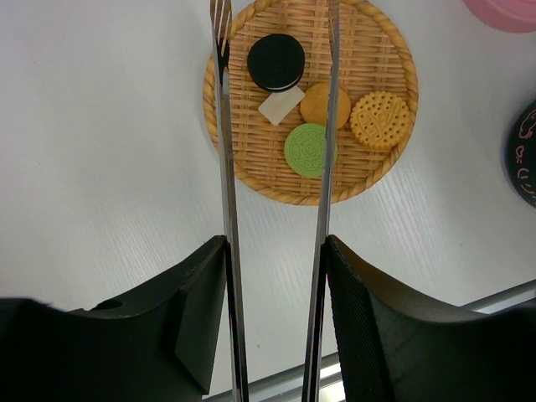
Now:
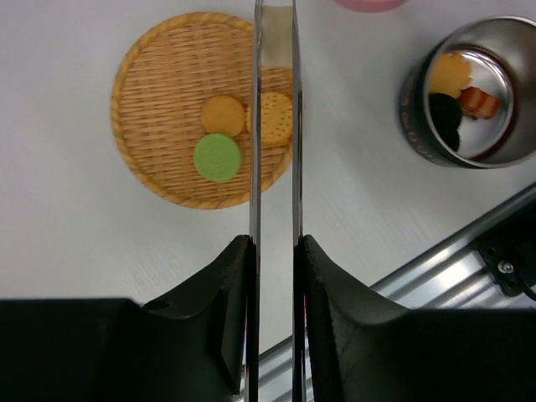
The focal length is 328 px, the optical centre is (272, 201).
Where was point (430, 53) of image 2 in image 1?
out of view
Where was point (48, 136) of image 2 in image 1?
[123, 83]
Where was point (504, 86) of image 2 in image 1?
out of view
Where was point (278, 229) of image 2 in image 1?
[350, 240]
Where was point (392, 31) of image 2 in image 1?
[522, 56]
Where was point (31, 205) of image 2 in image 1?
[86, 155]
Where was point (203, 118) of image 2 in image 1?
[302, 103]
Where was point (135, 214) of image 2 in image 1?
[199, 191]
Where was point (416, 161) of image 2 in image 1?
[511, 200]
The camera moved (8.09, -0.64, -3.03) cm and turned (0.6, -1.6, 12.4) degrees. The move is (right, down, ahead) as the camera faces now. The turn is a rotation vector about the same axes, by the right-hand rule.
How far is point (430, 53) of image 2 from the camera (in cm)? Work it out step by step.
Same point in image 1: out of view, so can't triangulate
Estimated depth ≈ 26.7 cm
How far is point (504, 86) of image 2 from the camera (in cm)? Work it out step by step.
Same point in image 1: out of view, so can't triangulate
Estimated depth ≈ 30.7 cm
